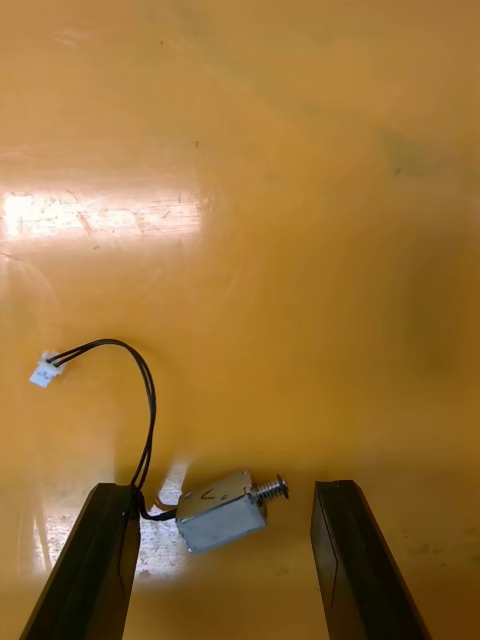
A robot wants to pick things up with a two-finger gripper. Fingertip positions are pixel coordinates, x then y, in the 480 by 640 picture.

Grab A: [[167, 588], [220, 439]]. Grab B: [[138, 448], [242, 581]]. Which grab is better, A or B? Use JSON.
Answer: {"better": "B", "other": "slips"}

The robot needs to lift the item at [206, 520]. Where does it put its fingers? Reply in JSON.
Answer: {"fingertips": [[205, 443], [262, 546]]}

